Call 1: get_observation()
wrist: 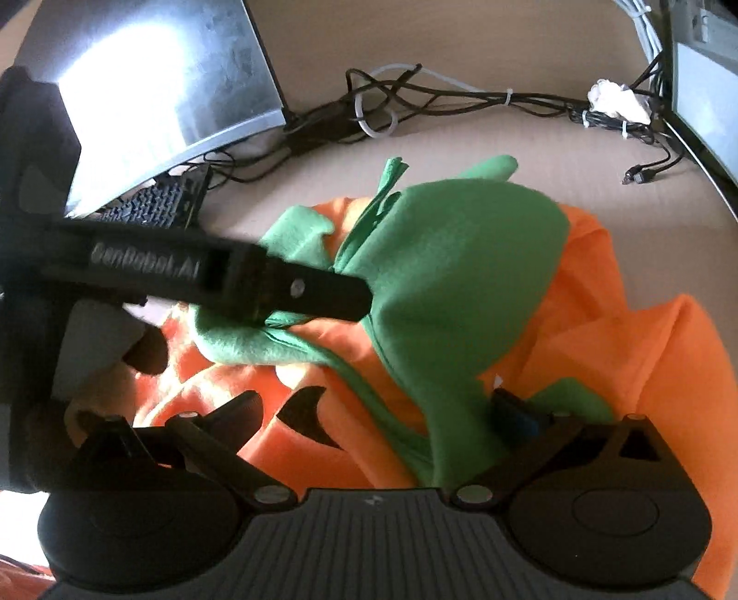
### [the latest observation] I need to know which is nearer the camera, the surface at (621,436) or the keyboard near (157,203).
surface at (621,436)

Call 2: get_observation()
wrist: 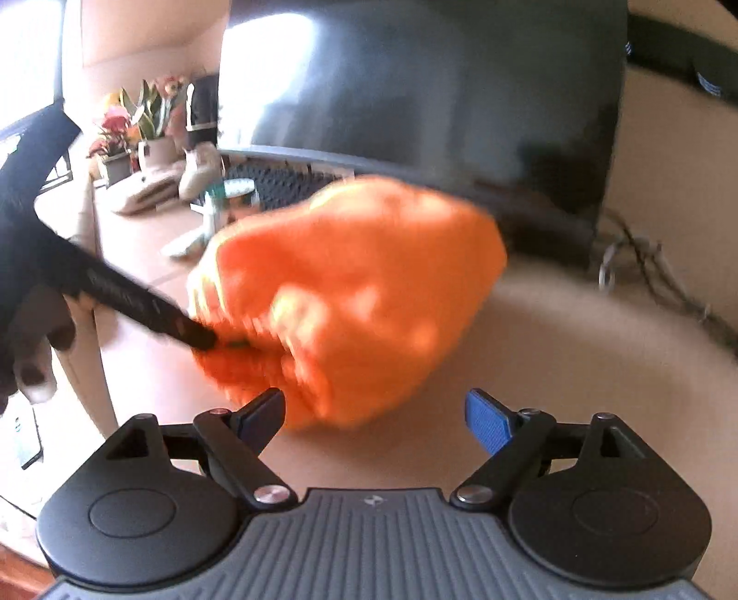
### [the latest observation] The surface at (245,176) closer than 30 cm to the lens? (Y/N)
N.

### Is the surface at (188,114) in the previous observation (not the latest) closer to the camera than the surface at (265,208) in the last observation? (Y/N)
Y.

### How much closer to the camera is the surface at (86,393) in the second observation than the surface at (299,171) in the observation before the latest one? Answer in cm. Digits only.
17.7

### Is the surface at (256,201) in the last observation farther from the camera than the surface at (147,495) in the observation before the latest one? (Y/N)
Y.

